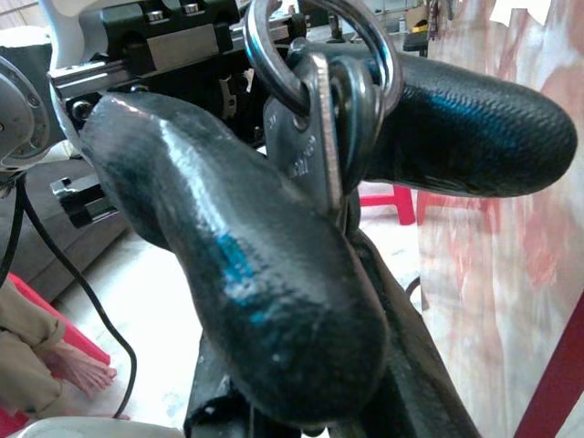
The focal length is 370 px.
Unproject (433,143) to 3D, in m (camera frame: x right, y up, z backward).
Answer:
(0.029, 0.014, -0.073)

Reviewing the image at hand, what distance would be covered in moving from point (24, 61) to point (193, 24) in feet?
0.401

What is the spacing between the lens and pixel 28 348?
2.938 feet

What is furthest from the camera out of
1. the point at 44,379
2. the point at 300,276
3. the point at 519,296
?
the point at 44,379

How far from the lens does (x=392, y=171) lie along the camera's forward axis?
0.273 ft

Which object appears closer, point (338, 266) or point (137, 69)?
point (338, 266)

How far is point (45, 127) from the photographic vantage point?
0.182m

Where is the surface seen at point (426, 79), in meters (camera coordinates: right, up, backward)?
(0.027, 0.027, -0.073)

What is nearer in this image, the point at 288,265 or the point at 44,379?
the point at 288,265

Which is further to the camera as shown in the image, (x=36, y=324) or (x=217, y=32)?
(x=36, y=324)

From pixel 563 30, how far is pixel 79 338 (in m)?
1.160

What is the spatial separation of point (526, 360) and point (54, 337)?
1047 mm

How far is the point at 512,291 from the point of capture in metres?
0.223

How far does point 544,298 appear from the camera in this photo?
161 mm

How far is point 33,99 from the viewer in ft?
0.566

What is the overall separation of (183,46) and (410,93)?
0.194ft

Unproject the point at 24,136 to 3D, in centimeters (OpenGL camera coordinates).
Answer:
(-12.9, 3.8, -17.6)

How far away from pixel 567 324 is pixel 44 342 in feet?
3.590

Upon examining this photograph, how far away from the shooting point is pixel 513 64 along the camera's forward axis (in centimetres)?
21.9

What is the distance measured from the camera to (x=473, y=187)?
0.076 meters

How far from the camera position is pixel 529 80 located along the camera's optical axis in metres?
0.174

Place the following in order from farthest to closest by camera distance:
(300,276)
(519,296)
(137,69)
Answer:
(519,296) > (137,69) > (300,276)

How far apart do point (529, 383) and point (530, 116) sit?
0.173m
